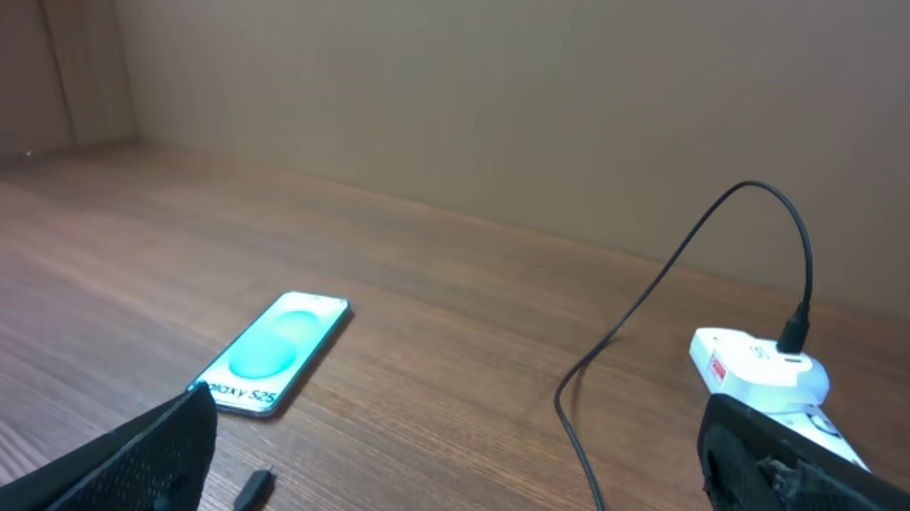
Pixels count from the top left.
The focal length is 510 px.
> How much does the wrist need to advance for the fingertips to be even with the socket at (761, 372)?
It's 193 mm.
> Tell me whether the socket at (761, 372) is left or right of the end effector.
Going by the photo, right.
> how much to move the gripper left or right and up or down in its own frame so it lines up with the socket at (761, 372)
It's 200 mm right and 151 mm down.
